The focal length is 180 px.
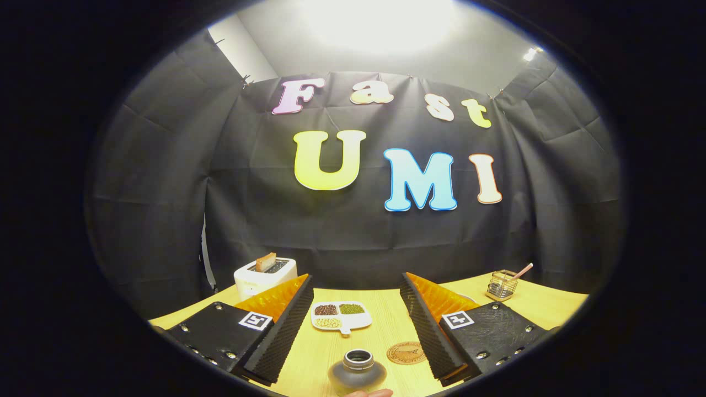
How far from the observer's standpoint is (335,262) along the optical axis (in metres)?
0.677

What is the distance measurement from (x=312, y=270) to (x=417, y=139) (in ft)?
2.626

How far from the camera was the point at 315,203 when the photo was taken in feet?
2.277

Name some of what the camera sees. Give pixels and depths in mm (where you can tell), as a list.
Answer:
- round cork coaster [406, 353]
- white toaster [264, 275]: 350 mm
- white divided dish [341, 317]: 373 mm
- wooden table [386, 326]: 326 mm
- small dark grey bottle [357, 370]
- small wire basket [502, 285]

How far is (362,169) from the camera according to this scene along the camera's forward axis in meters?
0.717

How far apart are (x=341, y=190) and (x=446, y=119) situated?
72.2 cm

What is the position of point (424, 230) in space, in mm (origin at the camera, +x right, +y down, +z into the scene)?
(269, 115, 700)

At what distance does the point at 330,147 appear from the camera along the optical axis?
0.726 metres

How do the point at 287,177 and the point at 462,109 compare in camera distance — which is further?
the point at 462,109

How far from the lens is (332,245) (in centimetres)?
68.3

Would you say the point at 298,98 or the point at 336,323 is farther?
the point at 298,98

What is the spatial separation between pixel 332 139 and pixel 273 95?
527mm

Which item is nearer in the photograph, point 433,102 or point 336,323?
point 336,323

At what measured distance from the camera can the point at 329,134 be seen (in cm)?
73.6

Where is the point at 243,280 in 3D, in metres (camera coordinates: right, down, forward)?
(-0.258, 0.194, 0.312)

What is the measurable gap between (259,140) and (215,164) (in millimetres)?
274

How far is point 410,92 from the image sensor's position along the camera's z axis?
0.808 metres

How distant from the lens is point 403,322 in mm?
336
